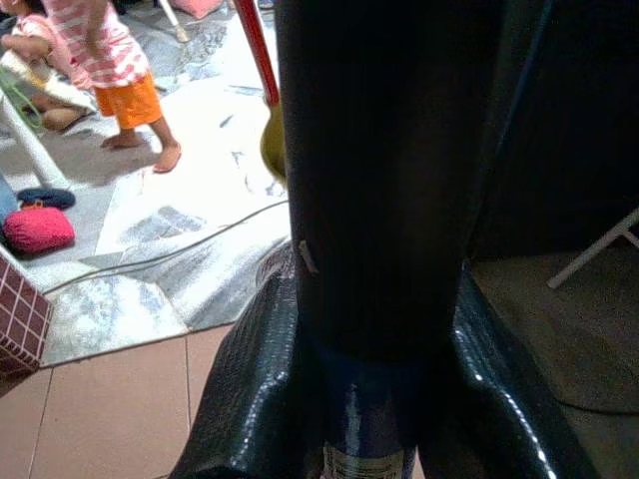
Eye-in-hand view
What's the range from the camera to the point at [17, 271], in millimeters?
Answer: It's 876 mm away.
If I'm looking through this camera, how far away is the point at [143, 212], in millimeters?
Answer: Around 1183 mm.
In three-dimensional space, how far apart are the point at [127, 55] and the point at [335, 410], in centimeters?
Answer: The distance is about 133.9 cm.
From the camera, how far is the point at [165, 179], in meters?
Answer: I'd say 1.284 m.
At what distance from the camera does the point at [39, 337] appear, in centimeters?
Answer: The depth is 89.6 cm.
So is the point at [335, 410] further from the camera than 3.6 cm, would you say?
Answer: Yep
